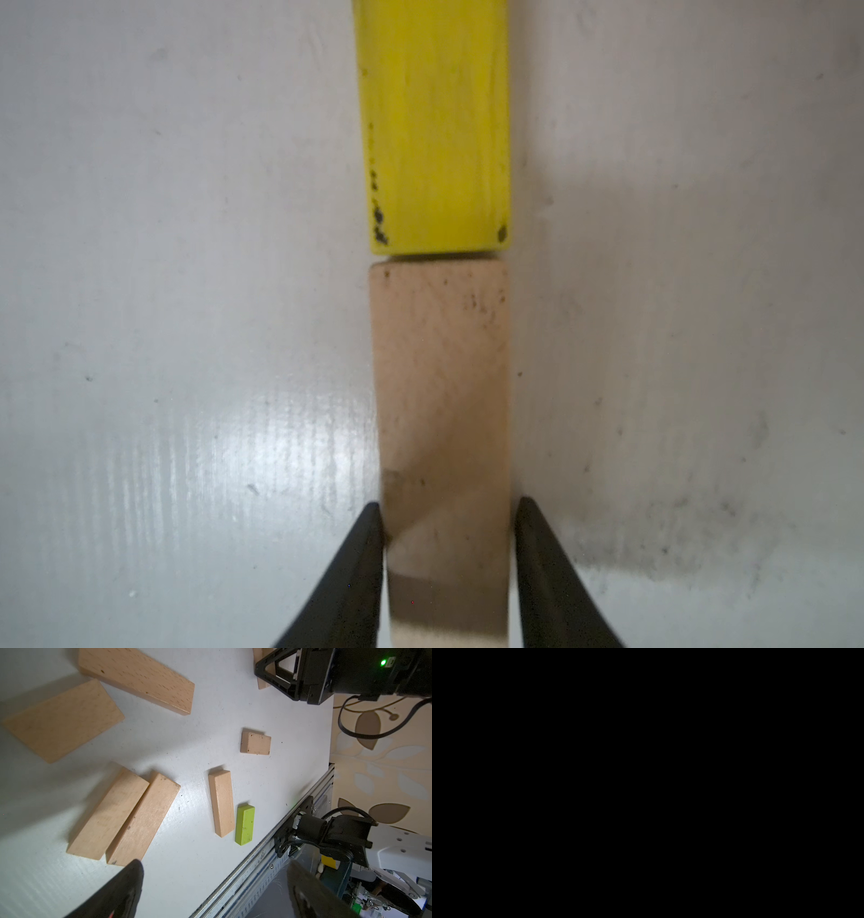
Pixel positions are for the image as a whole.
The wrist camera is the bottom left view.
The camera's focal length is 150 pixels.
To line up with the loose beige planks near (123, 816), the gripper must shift left.
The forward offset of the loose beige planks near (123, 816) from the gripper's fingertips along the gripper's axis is 4 centimeters.
